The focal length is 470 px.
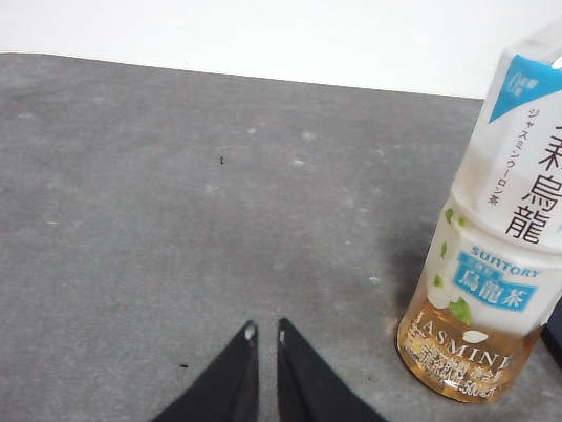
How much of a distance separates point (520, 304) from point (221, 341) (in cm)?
15.7

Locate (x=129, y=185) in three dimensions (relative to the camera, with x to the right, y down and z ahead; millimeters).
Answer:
(-130, -22, 406)

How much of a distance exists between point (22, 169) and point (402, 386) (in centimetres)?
34.9

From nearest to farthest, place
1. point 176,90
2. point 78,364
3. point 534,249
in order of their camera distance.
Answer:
point 534,249 < point 78,364 < point 176,90

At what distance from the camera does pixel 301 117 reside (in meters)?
0.591

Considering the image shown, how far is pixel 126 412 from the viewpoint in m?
0.230

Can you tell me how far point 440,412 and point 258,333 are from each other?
0.108 meters

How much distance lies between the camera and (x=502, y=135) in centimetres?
19.9

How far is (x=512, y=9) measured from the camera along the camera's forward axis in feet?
2.215

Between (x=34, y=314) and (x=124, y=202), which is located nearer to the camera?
(x=34, y=314)

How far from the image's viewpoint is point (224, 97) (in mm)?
618

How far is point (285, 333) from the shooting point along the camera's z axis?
11.2cm

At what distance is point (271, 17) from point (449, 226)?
0.509 meters

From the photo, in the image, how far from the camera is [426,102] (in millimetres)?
701

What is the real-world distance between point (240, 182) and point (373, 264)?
0.485 feet

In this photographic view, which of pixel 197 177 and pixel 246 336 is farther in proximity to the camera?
pixel 197 177

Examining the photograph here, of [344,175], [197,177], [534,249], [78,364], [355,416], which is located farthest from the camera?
[344,175]

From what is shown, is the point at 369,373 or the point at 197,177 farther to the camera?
the point at 197,177

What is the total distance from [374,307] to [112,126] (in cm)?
33.9

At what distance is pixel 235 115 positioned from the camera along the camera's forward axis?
0.568 meters

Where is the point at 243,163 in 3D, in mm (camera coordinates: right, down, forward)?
(-37, -47, 467)

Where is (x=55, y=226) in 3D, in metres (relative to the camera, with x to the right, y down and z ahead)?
(-0.166, 0.011, 0.347)

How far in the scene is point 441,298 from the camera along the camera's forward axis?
0.242 meters
